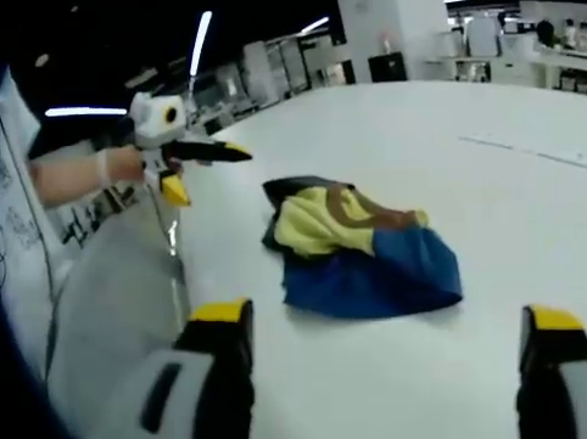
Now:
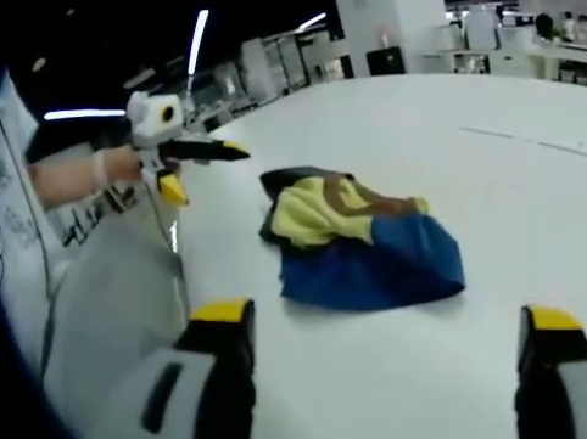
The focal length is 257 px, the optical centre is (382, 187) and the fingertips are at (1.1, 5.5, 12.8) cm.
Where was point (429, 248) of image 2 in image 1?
[428, 261]
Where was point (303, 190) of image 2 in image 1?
[306, 200]
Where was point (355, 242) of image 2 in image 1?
[356, 253]
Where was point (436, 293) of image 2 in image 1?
[435, 303]
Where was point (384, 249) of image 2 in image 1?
[385, 262]
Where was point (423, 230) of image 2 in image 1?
[423, 244]
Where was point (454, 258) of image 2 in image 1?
[453, 271]
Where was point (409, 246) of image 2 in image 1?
[410, 259]
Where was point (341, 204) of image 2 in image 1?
[343, 216]
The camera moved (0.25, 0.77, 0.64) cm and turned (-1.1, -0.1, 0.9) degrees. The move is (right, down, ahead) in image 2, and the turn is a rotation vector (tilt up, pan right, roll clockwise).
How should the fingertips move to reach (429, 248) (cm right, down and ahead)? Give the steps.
In image 1: (428, 261)
Lens distortion: small
Corrected for the turn = (428, 261) rotated by (1.1, 0.1, -0.9) degrees = (429, 255)
Shift in y = 255 - 248 = 7 px, too small to triangulate
Depth ~ 20.3 cm
Right of the camera ~ 3.8 cm
Down from the camera ~ 5.0 cm
Offset = (right, down, depth) - fingertips = (3.8, 5.0, 20.3) - (1.1, 5.5, 12.8) = (2.7, -0.5, 7.5) cm
Between the fingers? no
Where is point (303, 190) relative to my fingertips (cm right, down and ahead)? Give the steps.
In image 1: (306, 200)
Lens distortion: small
Corrected for the turn = (306, 200) rotated by (1.1, 0.1, -0.9) degrees = (307, 196)
Shift in y = 196 - 190 = 6 px, too small to triangulate
Depth ~ 30.4 cm
Right of the camera ~ -9.6 cm
Down from the camera ~ 0.4 cm
Offset = (right, down, depth) - fingertips = (-9.6, 0.4, 30.4) - (1.1, 5.5, 12.8) = (-10.7, -5.1, 17.6) cm
Between the fingers? no
